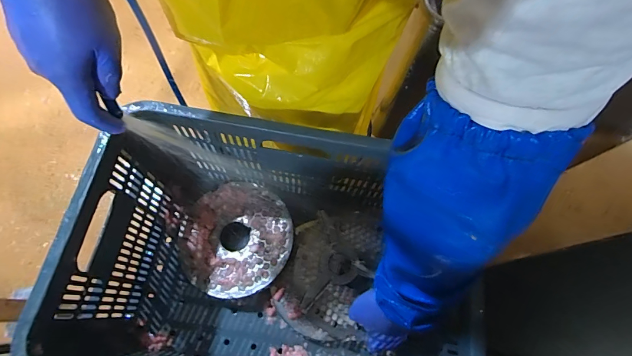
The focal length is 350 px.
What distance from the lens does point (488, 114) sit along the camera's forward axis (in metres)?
0.21

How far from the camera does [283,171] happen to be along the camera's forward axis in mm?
617

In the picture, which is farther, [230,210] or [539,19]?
[230,210]

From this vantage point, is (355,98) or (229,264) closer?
(355,98)

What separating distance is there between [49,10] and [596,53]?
35.1 cm

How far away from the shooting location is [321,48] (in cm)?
43.2

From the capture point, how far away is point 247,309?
632mm

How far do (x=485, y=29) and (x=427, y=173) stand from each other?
0.12 metres

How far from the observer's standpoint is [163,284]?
642 mm

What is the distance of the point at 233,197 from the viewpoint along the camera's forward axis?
26.16 inches

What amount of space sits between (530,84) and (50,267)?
1.658 ft

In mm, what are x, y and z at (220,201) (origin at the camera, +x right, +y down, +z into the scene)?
(-181, 44, 661)

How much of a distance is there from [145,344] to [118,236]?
216mm

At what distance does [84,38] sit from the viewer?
27.7 cm

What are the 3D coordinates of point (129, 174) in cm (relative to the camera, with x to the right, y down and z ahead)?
(-28.3, -0.6, 52.7)

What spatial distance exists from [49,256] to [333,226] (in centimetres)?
41.9

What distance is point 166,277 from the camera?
0.65 m

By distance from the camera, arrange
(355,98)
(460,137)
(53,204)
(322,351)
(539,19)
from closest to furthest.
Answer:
1. (539,19)
2. (460,137)
3. (355,98)
4. (322,351)
5. (53,204)

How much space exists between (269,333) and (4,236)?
3.441 ft

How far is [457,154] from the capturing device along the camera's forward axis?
0.24 meters

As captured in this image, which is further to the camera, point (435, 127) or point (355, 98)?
point (355, 98)

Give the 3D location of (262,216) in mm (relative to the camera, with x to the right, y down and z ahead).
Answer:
(-100, 72, 646)

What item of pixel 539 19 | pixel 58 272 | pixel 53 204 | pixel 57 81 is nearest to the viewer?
pixel 539 19
